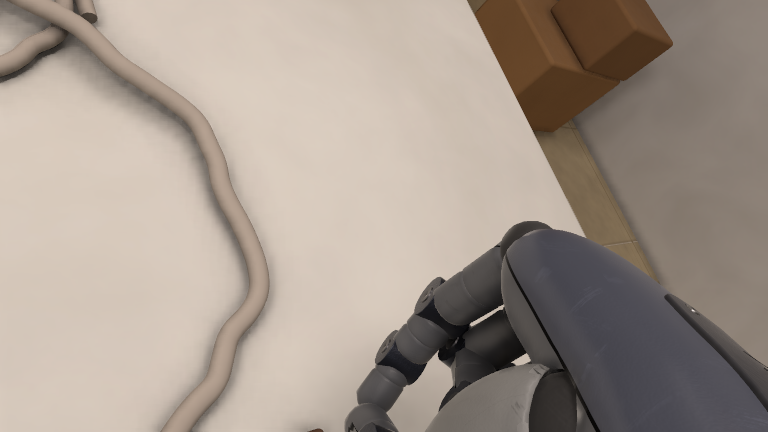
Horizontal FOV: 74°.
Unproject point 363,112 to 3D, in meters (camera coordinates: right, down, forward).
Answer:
(-0.018, -0.091, 0.447)

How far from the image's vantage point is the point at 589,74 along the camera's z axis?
74.58 inches

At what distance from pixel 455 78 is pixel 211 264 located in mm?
370

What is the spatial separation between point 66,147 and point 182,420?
0.16 metres

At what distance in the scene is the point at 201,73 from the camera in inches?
14.35

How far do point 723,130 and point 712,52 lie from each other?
0.31 meters

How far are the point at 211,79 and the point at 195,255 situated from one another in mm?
140

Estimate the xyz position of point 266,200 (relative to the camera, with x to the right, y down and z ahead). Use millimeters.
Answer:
(-79, -10, 345)

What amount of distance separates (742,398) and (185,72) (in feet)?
1.19

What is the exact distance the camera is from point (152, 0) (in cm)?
37.1

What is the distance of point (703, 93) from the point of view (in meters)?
2.05

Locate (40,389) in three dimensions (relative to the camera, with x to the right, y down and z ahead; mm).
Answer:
(-153, 77, 227)

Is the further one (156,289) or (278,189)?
(278,189)

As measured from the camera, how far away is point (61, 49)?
31.1 cm

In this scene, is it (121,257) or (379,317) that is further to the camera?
(379,317)

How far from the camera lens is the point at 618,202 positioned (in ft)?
7.65

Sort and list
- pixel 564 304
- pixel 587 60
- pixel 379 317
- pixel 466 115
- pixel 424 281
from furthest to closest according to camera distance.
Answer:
pixel 587 60, pixel 466 115, pixel 424 281, pixel 379 317, pixel 564 304

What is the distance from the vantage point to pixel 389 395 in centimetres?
17.8

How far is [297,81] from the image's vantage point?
0.42 meters

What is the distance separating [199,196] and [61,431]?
14.4 centimetres

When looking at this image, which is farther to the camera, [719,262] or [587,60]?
[719,262]

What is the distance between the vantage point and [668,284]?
7.152 ft

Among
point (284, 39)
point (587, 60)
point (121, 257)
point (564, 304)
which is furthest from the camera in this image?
point (587, 60)
